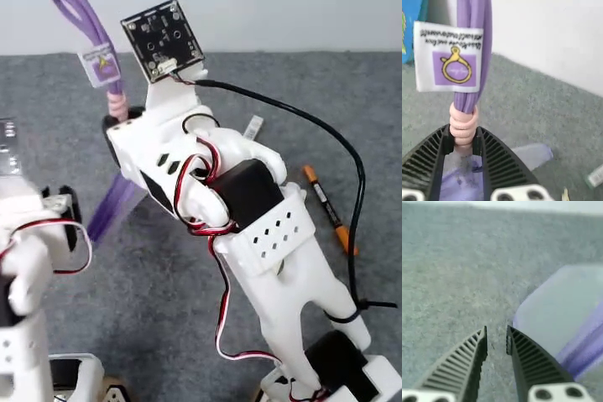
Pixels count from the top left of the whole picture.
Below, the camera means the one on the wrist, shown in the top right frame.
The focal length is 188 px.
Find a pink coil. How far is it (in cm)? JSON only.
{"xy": [462, 121], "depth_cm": 10.3}
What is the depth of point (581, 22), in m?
0.346
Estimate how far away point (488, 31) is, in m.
0.087
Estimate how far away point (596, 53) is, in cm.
36.7
